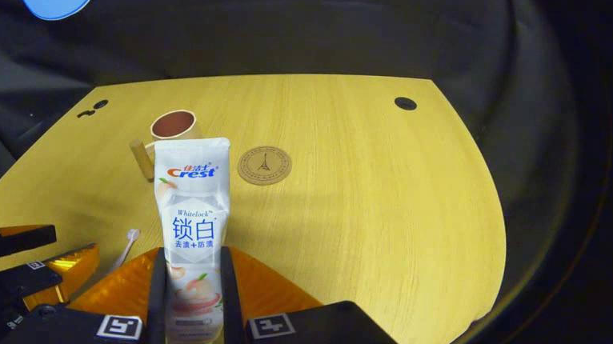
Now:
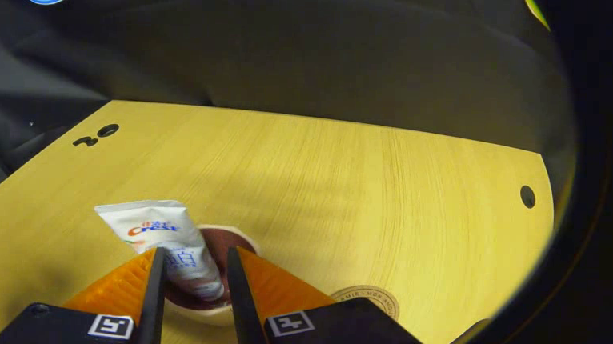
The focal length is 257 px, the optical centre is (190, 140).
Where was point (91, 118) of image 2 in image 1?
[84, 100]
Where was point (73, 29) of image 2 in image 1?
[70, 36]
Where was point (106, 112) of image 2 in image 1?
[94, 94]
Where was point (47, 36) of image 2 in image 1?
[48, 42]
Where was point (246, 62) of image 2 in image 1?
[187, 48]
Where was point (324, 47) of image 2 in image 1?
[230, 34]
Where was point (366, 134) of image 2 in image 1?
[268, 82]
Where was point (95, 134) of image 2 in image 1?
[92, 108]
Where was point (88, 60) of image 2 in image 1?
[81, 57]
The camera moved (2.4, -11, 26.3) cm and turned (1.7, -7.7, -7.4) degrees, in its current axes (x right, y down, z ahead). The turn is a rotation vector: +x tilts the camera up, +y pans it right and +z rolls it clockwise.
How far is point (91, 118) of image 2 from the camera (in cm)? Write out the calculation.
In image 1: (84, 100)
Lens distortion: too large to triangulate
Depth by eye ≈ 66.2 cm
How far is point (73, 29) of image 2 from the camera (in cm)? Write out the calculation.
In image 1: (70, 36)
Lens distortion: too large to triangulate
Depth by eye ≈ 46.3 cm
